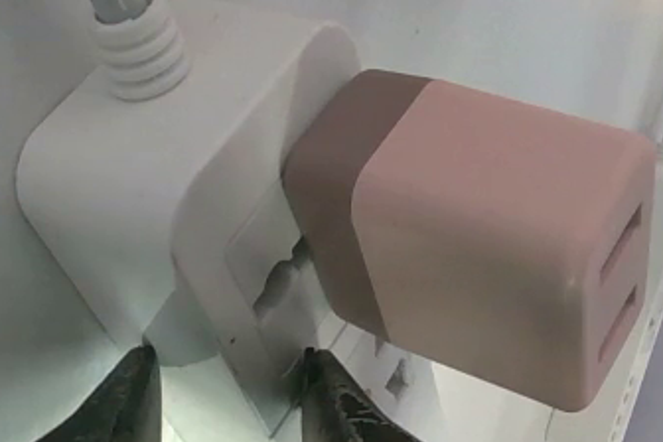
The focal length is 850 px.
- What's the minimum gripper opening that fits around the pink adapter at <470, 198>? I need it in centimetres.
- Roughly 5.4 cm
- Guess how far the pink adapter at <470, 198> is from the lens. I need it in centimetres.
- Roughly 10.9 cm
